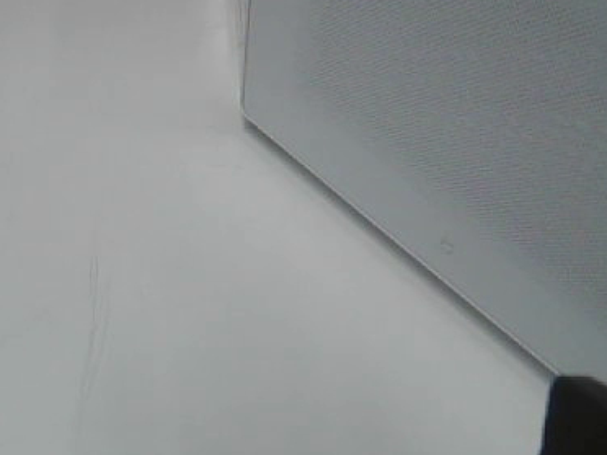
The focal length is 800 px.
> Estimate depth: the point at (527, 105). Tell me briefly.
Approximately 0.369 m.
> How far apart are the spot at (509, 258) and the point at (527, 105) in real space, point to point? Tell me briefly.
It's about 0.086 m.
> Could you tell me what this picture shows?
A close view of a plain pale surface beside a light grey panel with a finely textured area, with a dark object poking in at the lower right corner.
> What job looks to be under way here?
Unclear; no obvious task is visible.
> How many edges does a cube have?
Twelve edges.
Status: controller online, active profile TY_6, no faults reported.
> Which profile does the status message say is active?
The active profile is TY_6.
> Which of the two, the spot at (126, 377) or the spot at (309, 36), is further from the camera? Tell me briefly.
It would be the spot at (309, 36).
